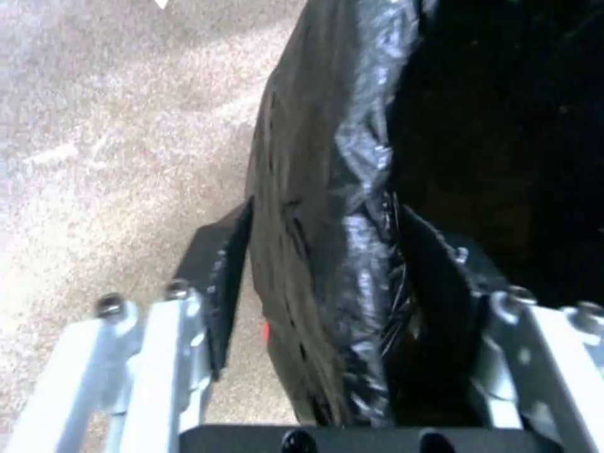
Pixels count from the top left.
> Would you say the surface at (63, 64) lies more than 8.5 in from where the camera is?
yes
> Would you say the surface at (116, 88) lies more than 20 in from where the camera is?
no
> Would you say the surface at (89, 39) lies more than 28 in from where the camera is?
no
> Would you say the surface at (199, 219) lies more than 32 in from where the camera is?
no
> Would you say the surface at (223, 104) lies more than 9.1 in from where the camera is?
yes
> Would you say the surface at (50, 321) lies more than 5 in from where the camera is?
yes
